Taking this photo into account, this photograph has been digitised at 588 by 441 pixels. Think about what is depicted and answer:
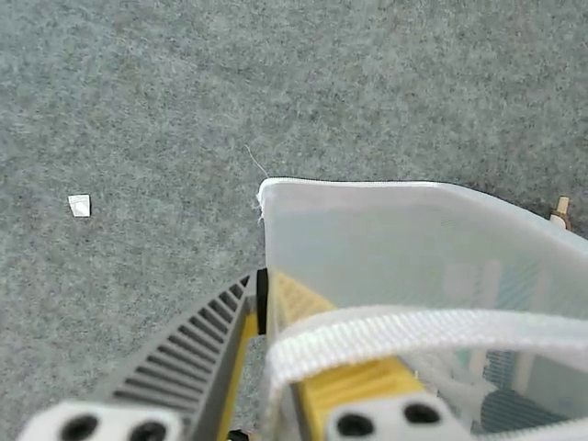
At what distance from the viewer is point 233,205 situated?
0.891ft

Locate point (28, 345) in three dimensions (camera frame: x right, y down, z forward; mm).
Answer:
(-166, 84, 273)

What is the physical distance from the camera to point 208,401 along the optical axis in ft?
0.267

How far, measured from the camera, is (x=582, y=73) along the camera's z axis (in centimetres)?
27.5

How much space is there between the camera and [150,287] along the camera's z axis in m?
0.273

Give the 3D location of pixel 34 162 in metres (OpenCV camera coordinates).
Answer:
(-0.158, -0.034, 0.266)

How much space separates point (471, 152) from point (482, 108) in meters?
0.029

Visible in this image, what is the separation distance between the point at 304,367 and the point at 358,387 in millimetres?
11

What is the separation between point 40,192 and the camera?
0.877ft

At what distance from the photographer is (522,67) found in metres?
0.273

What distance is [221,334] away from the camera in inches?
3.94

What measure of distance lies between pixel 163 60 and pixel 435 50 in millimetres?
174

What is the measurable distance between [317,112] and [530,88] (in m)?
0.140

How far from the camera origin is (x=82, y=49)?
0.863 ft
